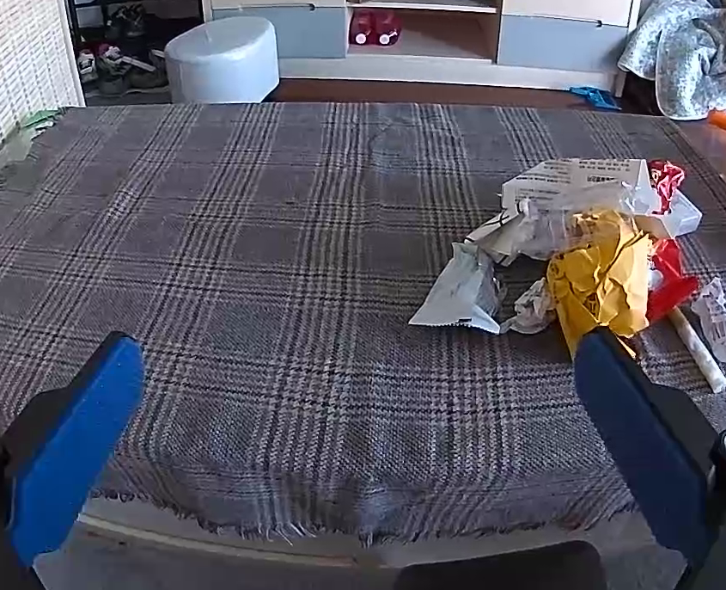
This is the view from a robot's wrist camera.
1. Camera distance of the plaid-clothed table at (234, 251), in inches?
About 18.9 inches from the camera.
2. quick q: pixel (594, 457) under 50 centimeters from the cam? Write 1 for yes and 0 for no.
1
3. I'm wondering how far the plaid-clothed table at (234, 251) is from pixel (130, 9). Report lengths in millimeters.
My estimate is 1872 millimeters.
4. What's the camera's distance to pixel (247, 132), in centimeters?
Its depth is about 64.0 centimeters.
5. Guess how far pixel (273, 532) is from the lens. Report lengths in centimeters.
Looks like 41.9 centimeters.
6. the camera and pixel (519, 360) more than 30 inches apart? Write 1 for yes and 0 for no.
0
